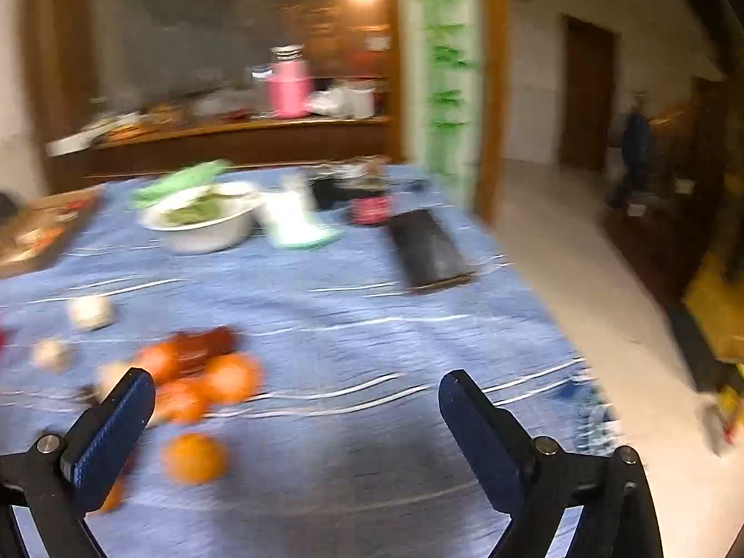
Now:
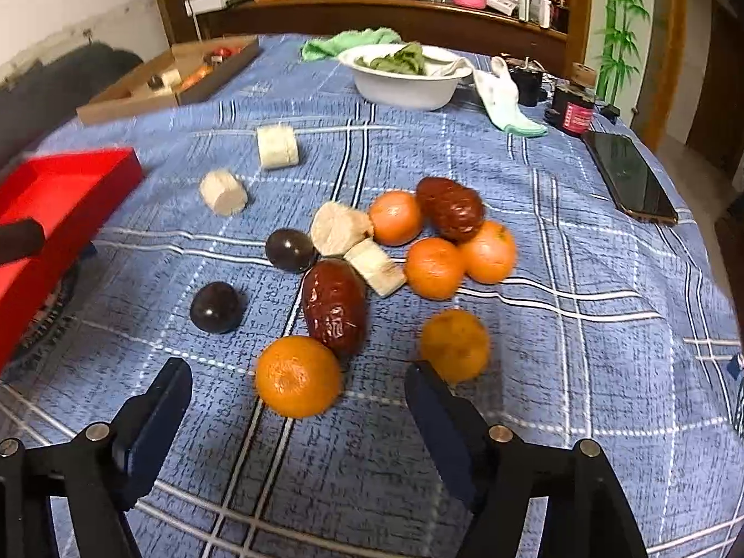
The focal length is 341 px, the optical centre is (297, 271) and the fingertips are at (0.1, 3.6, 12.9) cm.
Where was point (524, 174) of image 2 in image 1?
[289, 293]
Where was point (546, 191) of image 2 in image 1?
[307, 305]
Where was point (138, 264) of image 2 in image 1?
out of view
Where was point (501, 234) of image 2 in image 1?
[239, 362]
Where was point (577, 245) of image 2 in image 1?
[334, 347]
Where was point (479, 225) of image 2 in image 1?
[210, 363]
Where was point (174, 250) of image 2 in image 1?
[20, 405]
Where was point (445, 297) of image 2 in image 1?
[190, 423]
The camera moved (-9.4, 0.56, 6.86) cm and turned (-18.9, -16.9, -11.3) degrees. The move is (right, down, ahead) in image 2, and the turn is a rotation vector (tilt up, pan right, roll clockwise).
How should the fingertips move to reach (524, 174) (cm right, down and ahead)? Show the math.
In image 1: (289, 293)
Lens distortion: too large to triangulate
Depth ~ 20.7 cm
Right of the camera ~ 17.1 cm
Down from the camera ~ -7.3 cm
Offset = (right, down, depth) - fingertips = (17.1, -7.3, 20.7) - (0.1, 3.6, 12.9) = (17.0, -10.9, 7.8) cm
Between the fingers? no
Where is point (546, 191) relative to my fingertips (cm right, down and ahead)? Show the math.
In image 1: (307, 305)
Lens distortion: too large to triangulate
Depth ~ 19.9 cm
Right of the camera ~ 18.5 cm
Down from the camera ~ -5.9 cm
Offset = (right, down, depth) - fingertips = (18.5, -5.9, 19.9) - (0.1, 3.6, 12.9) = (18.4, -9.5, 7.0) cm
Between the fingers? no
